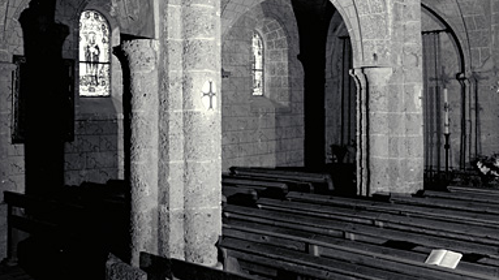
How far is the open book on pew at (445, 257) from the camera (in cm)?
514.1
